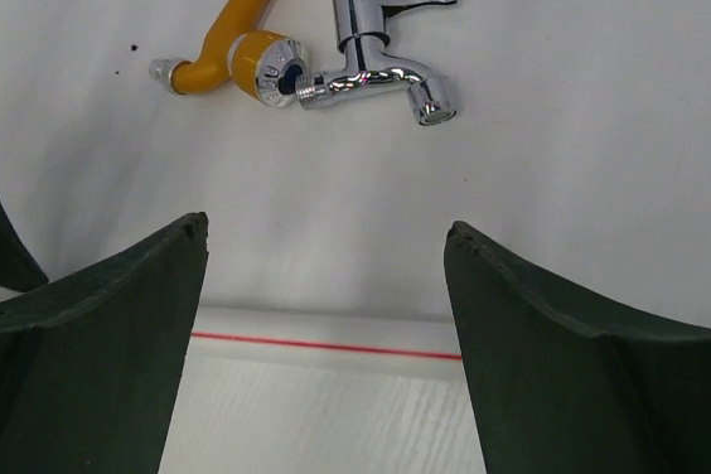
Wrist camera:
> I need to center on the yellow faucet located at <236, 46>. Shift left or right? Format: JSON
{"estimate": "left"}
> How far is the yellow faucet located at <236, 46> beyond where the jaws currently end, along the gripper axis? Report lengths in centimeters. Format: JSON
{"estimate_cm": 14.5}
